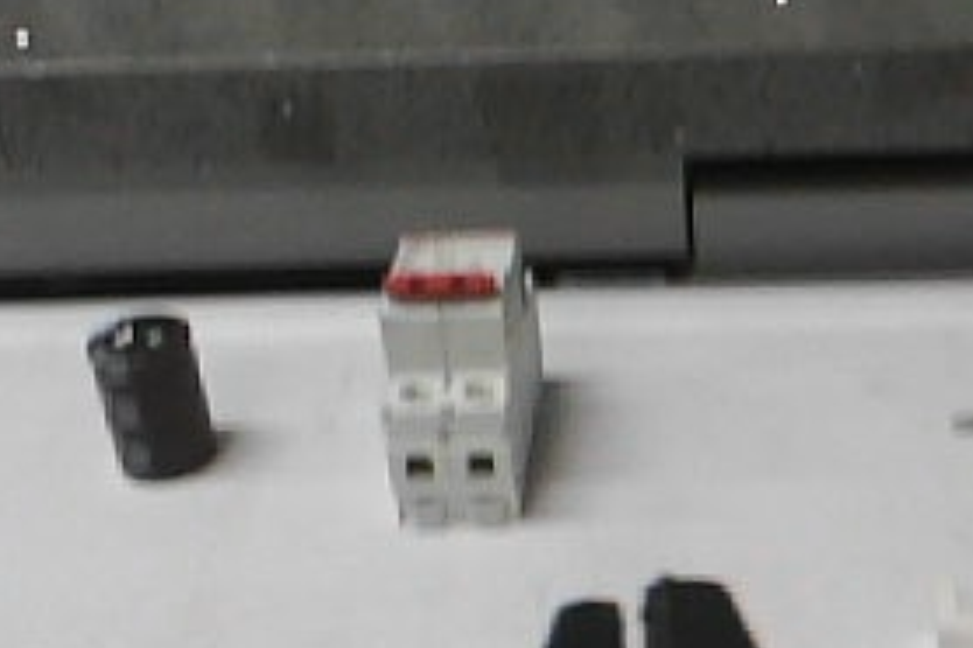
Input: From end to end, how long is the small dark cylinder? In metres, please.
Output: 0.049 m
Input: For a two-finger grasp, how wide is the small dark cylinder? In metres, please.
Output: 0.028 m
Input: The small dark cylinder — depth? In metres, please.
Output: 0.502 m
